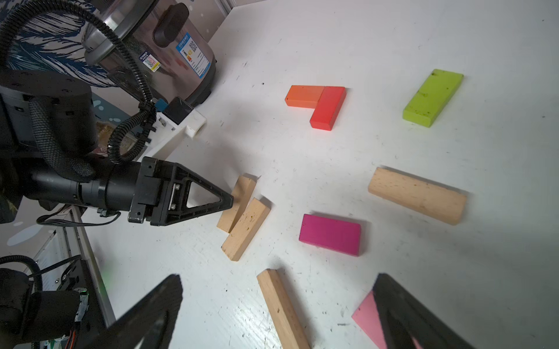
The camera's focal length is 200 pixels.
* **measured depth of the orange block @ (304, 95):** 11.8 inches
* **object width the orange block @ (304, 95):** 1.3 inches
* **3D distance between the red block @ (328, 107) and the lime block @ (432, 96):** 4.5 inches
* **farther one between the magenta block @ (329, 233) and the red block @ (328, 107):** The red block
* **the lime block @ (432, 96) grip opening:** 1.3 inches
* **the pink block @ (367, 317) depth:** 6.5 inches
